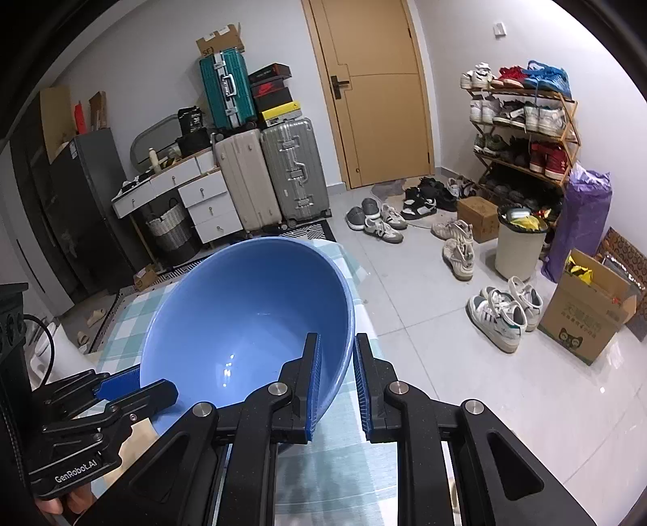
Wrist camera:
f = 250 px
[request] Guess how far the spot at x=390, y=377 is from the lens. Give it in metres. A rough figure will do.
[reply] 0.09 m.
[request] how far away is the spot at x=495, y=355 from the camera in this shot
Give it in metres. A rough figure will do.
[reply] 0.79 m.
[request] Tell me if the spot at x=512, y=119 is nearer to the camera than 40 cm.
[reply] No.
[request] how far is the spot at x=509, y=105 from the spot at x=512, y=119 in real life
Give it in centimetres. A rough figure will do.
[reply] 18 cm.
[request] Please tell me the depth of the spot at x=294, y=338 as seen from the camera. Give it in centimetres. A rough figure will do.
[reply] 20 cm.
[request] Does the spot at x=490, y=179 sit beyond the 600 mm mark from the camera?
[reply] Yes.
